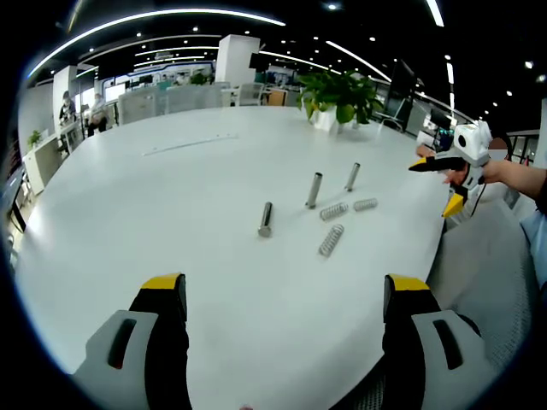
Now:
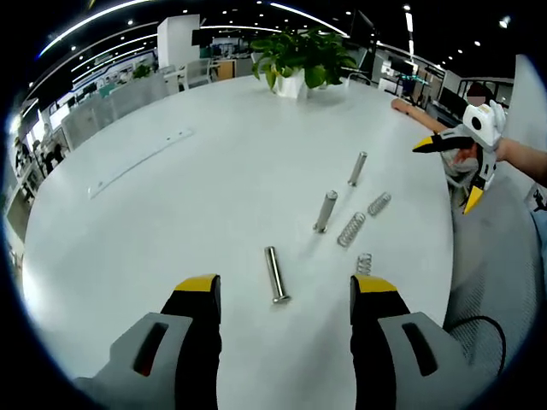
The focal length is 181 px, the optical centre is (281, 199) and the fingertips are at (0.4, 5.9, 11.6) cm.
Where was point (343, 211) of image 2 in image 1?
[333, 201]
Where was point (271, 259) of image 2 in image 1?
[267, 208]
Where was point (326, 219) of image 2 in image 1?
[315, 197]
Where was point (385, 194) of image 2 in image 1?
[373, 200]
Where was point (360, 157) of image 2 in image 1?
[354, 167]
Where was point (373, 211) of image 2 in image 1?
[357, 207]
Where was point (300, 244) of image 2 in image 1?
[293, 210]
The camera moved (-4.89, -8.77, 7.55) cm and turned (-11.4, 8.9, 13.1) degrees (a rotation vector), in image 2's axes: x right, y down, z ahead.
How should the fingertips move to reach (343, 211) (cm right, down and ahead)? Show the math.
In image 1: (333, 201)
Lens distortion: small
Without the rotation = (333, 201) rotated by (11.4, -8.9, -13.1) degrees = (300, 157)
Shift in y = 157 - 211 = -54 px
Pixels from centre = 157 - 199 = -42 px
Depth = (focal length * move down - pixels from centre * move ahead) / shift = (181 * (-8.77) - (-42) * 7.55) / (-54) = (-1587.37 - (-317.1)) / (-54) = -1270.27 / (-54) = 23.5 cm
Right of the camera ≈ 8.4 cm
Down from the camera ≈ 1.6 cm
Offset = (right, down, depth) - fingertips = (8.4, 1.6, 23.5) - (0.4, 5.9, 11.6) = (8.0, -4.3, 11.9) cm
Is that point where the fingertips would close? no
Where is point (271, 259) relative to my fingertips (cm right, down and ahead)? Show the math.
In image 1: (267, 208)
Lens distortion: small
Without the rotation = (267, 208) rotated by (11.4, -8.9, -13.1) degrees = (236, 178)
Shift in y = 178 - 259 = -81 px
Pixels from centre = 178 - 199 = -21 px
Depth = (focal length * move down - pixels from centre * move ahead) / shift = (181 * (-8.77) - (-21) * 7.55) / (-81) = (-1587.37 - (-158.55)) / (-81) = -1428.82 / (-81) = 17.6 cm
Right of the camera ≈ -1.0 cm
Down from the camera ≈ 6.1 cm
Offset = (right, down, depth) - fingertips = (-1.0, 6.1, 17.6) - (0.4, 5.9, 11.6) = (-1.4, 0.2, 6.0) cm
Is that point where the fingertips would close? no
